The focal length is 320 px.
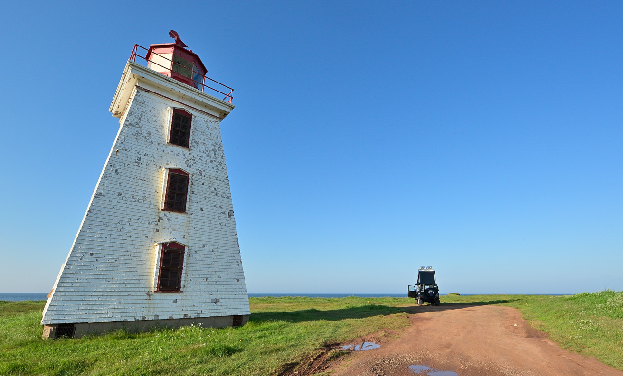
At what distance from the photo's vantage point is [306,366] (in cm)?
852

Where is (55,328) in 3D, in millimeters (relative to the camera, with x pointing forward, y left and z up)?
(11745, 9077, -5017)

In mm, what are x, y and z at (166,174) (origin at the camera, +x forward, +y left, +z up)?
(15260, 6648, 581)

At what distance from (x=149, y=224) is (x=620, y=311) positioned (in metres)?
22.2

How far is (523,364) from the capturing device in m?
8.64

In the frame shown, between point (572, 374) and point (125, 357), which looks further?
point (125, 357)

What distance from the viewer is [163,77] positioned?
53.0ft

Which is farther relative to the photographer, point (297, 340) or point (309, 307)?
point (309, 307)

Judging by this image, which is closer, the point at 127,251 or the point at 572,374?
the point at 572,374

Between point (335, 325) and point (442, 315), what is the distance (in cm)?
935

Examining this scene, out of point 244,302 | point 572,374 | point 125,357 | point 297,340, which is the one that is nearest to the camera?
point 572,374

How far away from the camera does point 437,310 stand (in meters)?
24.0

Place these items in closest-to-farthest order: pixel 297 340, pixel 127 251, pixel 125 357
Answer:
pixel 125 357, pixel 297 340, pixel 127 251

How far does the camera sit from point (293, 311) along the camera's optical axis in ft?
76.2

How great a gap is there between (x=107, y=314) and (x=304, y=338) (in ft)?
25.2

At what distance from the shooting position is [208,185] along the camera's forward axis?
16495 millimetres

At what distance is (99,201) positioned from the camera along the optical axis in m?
13.4

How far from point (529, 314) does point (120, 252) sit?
23.6 meters

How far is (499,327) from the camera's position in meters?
15.4

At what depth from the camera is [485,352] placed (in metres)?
10.2

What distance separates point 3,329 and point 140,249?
229 inches

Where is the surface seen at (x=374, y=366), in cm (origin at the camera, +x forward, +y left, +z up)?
(844, -170, -482)

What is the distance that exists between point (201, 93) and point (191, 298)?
10.3 m
